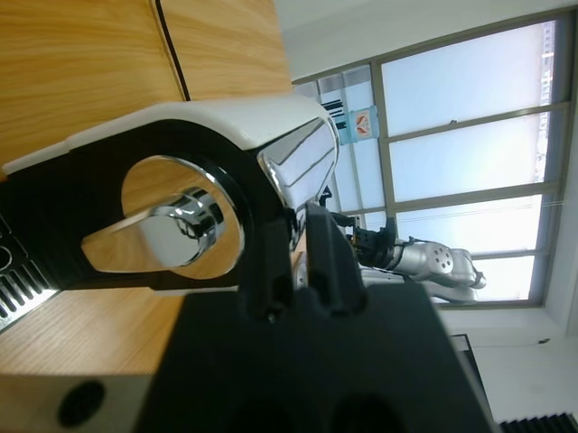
The point at (437, 29) is at a depth of 1.87 metres.
The Euclidean distance from the point at (349, 59) to the point at (296, 30) measures 0.45 metres.
The direct distance between the point at (437, 29) and the point at (524, 286) works out to 2.51 metres.
The camera depth at the point at (296, 30) is 2.02 metres.
From the viewpoint of this photo, the point at (494, 154) is 2.21 metres away.
Of the two, the point at (349, 59) and the point at (109, 188), the farther is the point at (349, 59).
